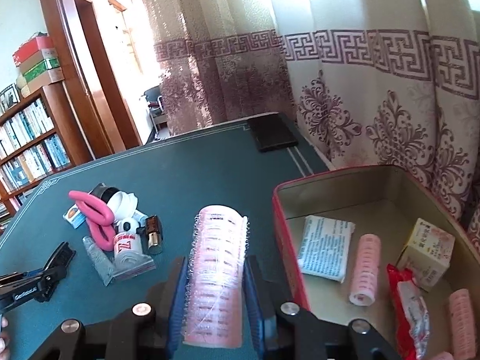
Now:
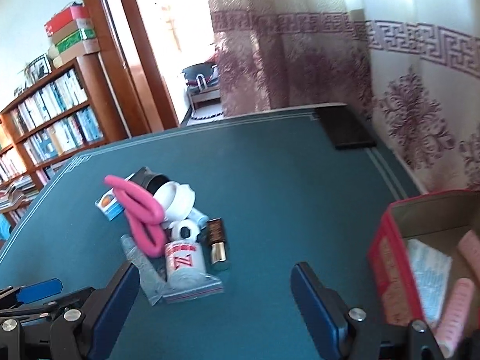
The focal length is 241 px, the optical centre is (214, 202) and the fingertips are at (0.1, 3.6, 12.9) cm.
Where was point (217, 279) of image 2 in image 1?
[150, 258]
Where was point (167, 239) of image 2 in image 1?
[116, 234]
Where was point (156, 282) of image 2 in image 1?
[108, 267]
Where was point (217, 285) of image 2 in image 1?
[150, 263]
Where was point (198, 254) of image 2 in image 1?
[137, 242]
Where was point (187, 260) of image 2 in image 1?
[127, 245]
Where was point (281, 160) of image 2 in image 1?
[212, 167]
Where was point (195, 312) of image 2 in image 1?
[134, 284]
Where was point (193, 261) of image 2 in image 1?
[132, 246]
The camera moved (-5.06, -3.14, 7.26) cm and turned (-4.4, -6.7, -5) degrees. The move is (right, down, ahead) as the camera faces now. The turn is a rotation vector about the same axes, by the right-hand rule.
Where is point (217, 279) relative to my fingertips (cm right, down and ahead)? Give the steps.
Same point in image 1: (150, 258)
Lens distortion: small
Without the rotation = (150, 258) rotated by (4.4, 6.7, 5) degrees = (176, 233)
Disparity in y = 233 − 279 = -46 px
Pixels from centre = 233 − 202 = 31 px
Depth = (focal length × move down − pixels from centre × move ahead) ÷ disparity = (241 × (-3.14) − 31 × 7.26) ÷ (-46) = (-756.74 − 225.06) ÷ (-46) = -981.8 ÷ (-46) = 21.3 cm
Right of the camera ≈ 0.2 cm
Down from the camera ≈ 7.1 cm
Offset = (right, down, depth) − fingertips = (0.2, 7.1, 21.3) − (0.1, 3.6, 12.9) = (0.1, 3.5, 8.4) cm
If I closed now, would that point be between the fingertips? no
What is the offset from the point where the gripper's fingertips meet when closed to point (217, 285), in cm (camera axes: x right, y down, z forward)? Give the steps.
Same point in image 1: (150, 263)
Lens distortion: small
Without the rotation = (150, 263) rotated by (4.4, 6.7, 5) degrees = (176, 238)
Disparity in y = 238 − 285 = -47 px
Pixels from centre = 238 − 202 = 36 px
Depth = (focal length × move down − pixels from centre × move ahead) ÷ disparity = (241 × (-3.14) − 36 × 7.26) ÷ (-47) = (-756.74 − 261.36) ÷ (-47) = -1018.1 ÷ (-47) = 21.7 cm
Right of the camera ≈ 0.2 cm
Down from the camera ≈ 7.9 cm
Offset = (right, down, depth) − fingertips = (0.2, 7.9, 21.7) − (0.1, 3.6, 12.9) = (0.1, 4.3, 8.8) cm
If I closed now, would that point be between the fingertips? no
